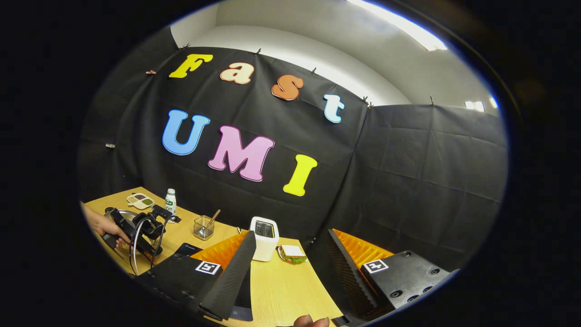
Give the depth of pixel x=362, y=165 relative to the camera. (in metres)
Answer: 1.045
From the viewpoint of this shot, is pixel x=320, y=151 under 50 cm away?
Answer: no
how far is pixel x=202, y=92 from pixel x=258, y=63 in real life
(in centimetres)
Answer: 51.4
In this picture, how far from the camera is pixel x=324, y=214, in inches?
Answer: 43.0
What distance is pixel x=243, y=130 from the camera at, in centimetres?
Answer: 89.2
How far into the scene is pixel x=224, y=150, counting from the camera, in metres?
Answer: 0.860
